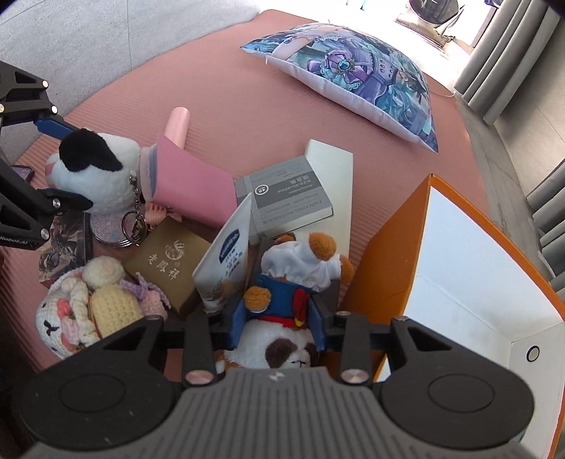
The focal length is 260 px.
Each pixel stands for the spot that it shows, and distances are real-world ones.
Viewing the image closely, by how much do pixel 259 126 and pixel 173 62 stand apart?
0.282 meters

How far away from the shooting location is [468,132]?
588 millimetres

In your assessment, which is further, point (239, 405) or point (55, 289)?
point (55, 289)

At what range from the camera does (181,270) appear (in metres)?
0.185

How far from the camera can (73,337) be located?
11.5 cm

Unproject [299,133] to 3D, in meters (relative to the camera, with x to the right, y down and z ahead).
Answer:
(0.030, -0.149, 0.360)

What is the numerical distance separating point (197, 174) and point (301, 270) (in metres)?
0.135

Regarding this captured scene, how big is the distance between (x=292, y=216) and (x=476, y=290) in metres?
0.229

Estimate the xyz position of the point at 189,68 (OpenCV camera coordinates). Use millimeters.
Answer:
(-173, -326, 414)

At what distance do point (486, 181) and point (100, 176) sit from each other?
703 millimetres

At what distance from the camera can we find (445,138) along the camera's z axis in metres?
0.486

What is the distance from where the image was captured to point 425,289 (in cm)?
27.0

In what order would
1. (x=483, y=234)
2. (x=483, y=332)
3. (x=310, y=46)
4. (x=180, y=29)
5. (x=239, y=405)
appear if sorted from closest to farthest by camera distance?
1. (x=239, y=405)
2. (x=483, y=234)
3. (x=483, y=332)
4. (x=310, y=46)
5. (x=180, y=29)

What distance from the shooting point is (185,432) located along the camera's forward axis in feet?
0.123

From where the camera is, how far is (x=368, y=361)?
6.3cm

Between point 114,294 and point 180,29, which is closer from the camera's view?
point 114,294

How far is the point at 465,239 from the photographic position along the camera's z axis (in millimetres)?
202

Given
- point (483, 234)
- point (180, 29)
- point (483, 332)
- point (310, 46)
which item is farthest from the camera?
point (180, 29)

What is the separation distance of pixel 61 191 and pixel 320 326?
0.190 metres

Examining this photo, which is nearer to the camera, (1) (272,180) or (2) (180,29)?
(1) (272,180)

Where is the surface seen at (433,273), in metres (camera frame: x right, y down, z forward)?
(0.174, 0.041, 0.260)

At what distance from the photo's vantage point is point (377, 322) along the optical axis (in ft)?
0.462
